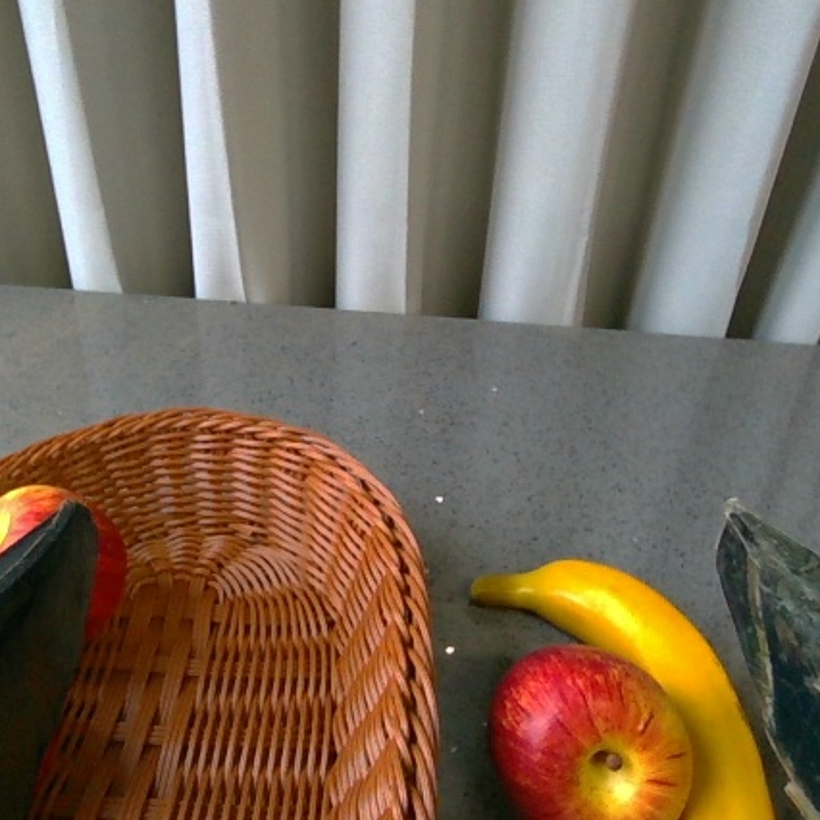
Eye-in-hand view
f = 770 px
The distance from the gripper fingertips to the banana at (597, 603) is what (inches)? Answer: 12.1 in.
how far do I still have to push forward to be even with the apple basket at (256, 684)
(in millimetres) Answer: 153 mm.
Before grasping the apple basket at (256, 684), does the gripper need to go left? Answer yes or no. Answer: Yes.
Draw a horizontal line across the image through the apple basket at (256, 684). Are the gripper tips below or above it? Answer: Above.
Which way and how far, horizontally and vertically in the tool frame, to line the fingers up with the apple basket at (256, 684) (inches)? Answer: Left 1.6 in, down 9.0 in.
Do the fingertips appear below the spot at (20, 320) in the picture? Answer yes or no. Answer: Yes.
